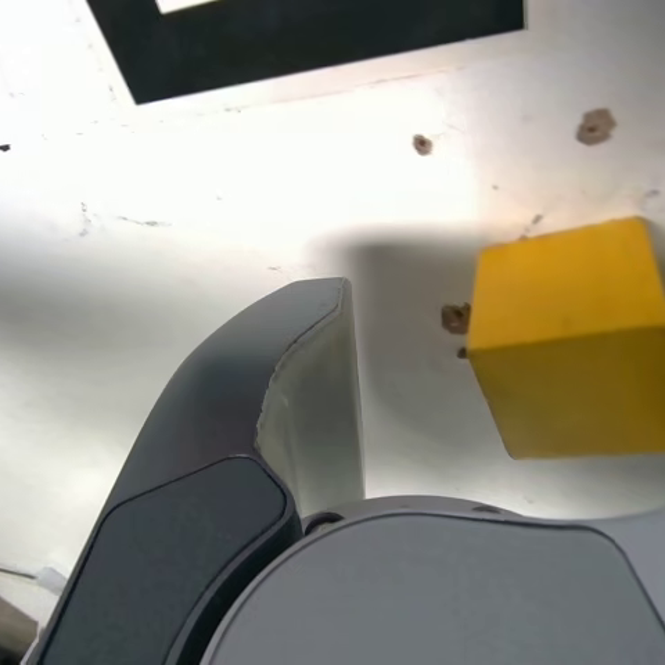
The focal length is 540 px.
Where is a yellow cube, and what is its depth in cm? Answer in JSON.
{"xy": [572, 347], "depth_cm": 10.6}
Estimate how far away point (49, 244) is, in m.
0.187
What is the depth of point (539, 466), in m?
0.205
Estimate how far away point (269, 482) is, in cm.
7.1
